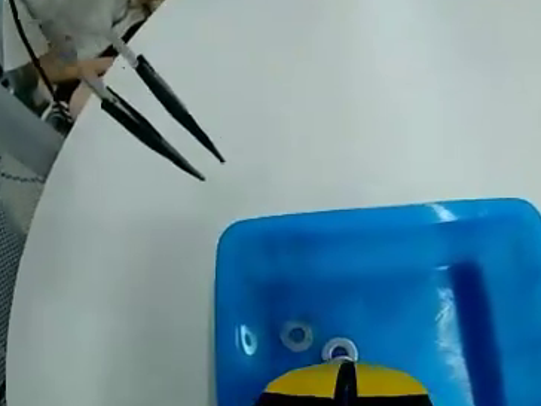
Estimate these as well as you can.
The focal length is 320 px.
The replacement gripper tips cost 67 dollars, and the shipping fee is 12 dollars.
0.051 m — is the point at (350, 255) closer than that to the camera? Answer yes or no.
No
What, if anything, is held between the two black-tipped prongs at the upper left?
Nothing
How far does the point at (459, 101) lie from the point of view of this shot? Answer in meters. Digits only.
0.195
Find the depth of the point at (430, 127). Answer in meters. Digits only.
0.187
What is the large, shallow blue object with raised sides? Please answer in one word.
Tray
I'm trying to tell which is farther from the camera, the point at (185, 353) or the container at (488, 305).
point at (185, 353)
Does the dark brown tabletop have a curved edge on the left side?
The tabletop does have a curved edge on the left, but it is white rather than dark brown.
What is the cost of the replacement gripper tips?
The replacement gripper tips cost 67 dollars.
